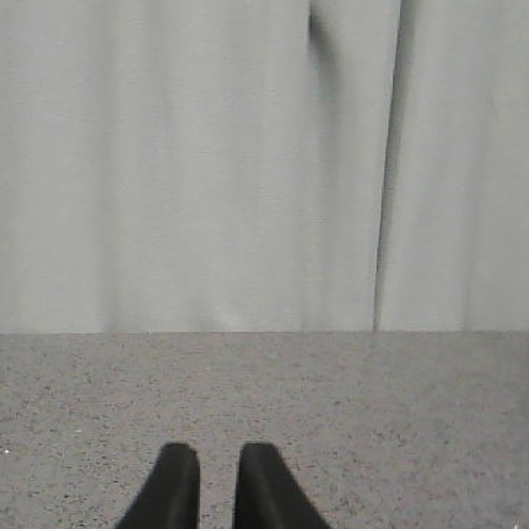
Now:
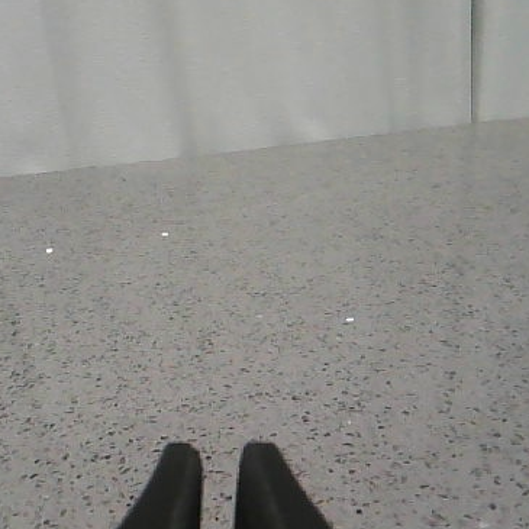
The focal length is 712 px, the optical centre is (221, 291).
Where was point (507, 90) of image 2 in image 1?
[406, 305]
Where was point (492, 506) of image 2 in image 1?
out of view
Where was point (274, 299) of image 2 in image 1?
hidden
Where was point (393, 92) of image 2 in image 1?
[306, 294]
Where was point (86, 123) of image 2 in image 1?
[15, 292]
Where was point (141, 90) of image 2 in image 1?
[73, 267]
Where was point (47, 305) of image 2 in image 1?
out of view
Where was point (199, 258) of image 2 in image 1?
[109, 463]
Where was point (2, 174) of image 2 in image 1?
out of view
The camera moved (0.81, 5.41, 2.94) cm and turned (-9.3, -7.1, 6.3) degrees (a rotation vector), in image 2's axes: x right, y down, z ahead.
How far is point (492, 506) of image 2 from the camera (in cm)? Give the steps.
Match in image 1: out of view, so can't triangulate
Depth by eye ≈ 21.6 cm
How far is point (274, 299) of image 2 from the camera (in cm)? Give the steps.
Match in image 1: hidden, so can't triangulate
Depth by eye ≈ 35.5 cm
